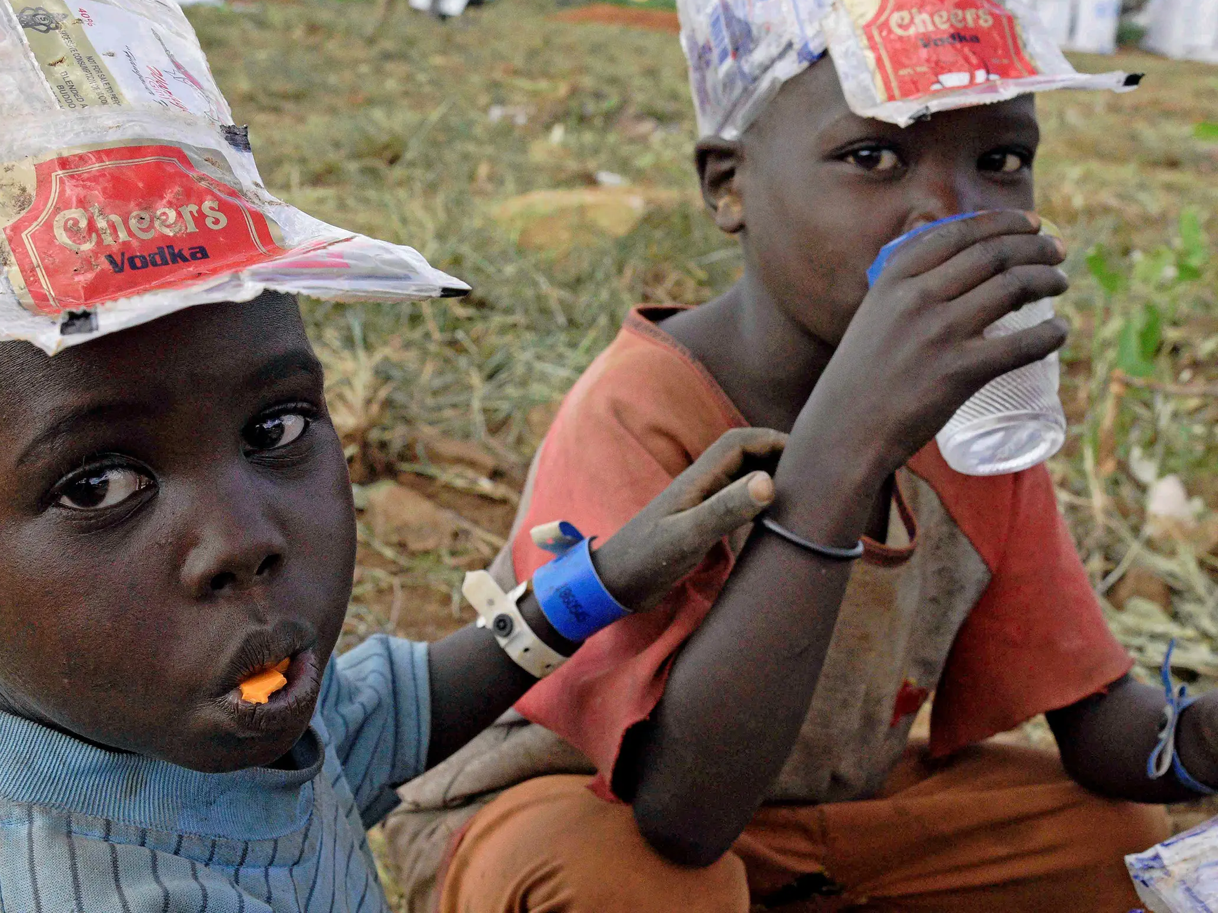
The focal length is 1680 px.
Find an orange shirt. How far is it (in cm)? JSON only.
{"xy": [897, 611], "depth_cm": 72.6}
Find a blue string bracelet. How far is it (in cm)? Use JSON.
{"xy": [1172, 732], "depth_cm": 70.9}
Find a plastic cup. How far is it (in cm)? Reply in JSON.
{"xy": [1004, 401], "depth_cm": 70.3}
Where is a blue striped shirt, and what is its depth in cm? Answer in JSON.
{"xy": [159, 811], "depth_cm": 52.4}
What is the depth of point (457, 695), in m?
0.66
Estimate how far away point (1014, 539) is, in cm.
75.3
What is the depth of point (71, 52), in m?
0.47
